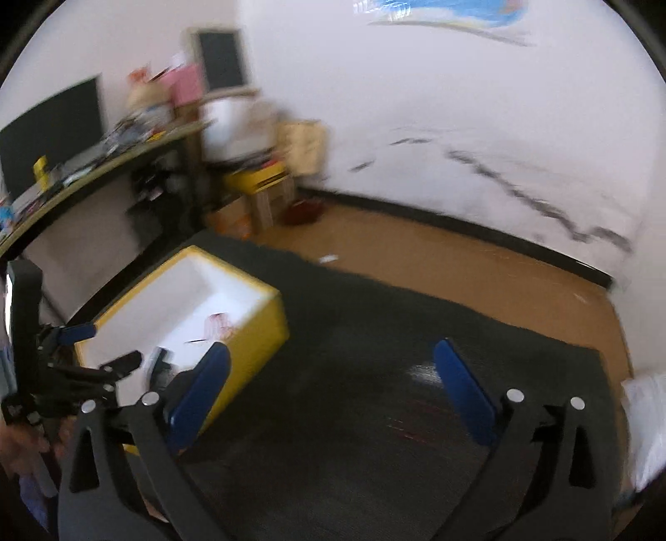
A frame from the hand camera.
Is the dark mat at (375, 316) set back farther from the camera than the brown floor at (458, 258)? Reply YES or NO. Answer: NO
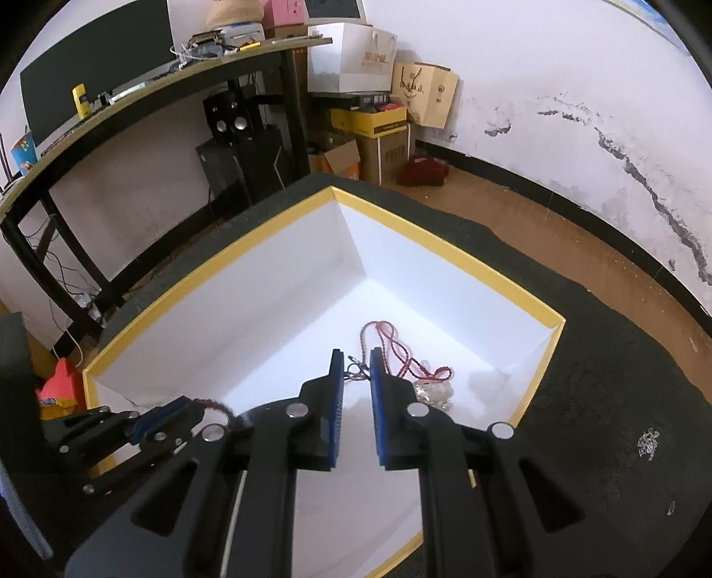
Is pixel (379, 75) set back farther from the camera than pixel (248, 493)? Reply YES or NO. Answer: YES
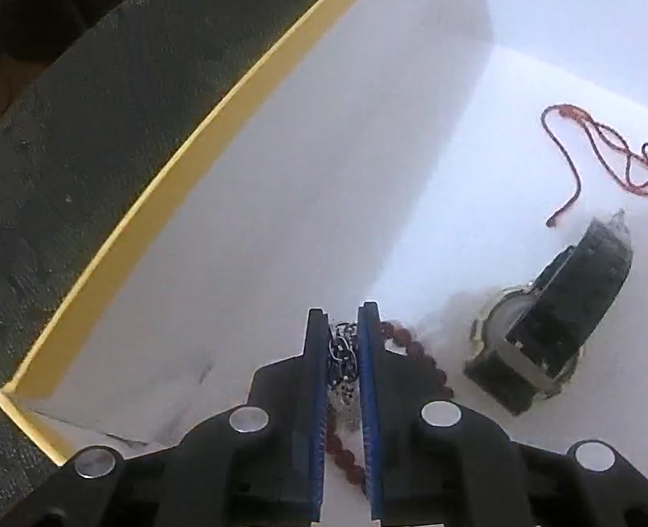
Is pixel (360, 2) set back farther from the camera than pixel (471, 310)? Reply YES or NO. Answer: NO
